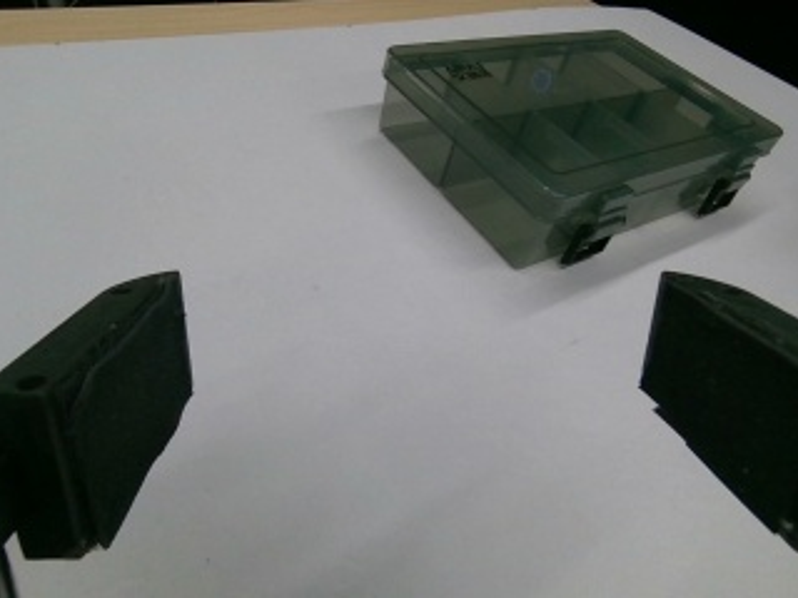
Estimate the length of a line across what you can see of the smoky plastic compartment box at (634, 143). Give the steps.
Physical span ≈ 21.6 cm
Opposite edges: (412, 159), (780, 133)
Apparent span = √((780 - 412)² + (159 - 133)²) = 369 px
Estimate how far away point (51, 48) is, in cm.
30.6
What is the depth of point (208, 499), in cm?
15.8
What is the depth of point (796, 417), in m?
0.068
